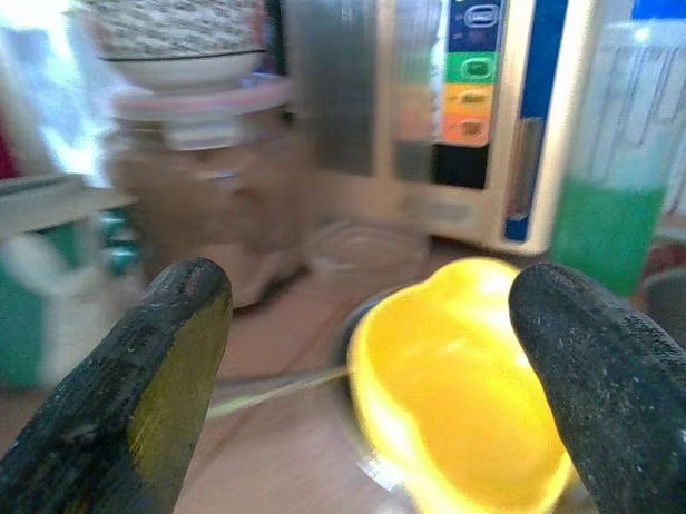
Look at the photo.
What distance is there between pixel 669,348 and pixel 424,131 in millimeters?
275 millimetres
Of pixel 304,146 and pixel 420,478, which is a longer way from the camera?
pixel 304,146
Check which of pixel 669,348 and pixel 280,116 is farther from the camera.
pixel 280,116
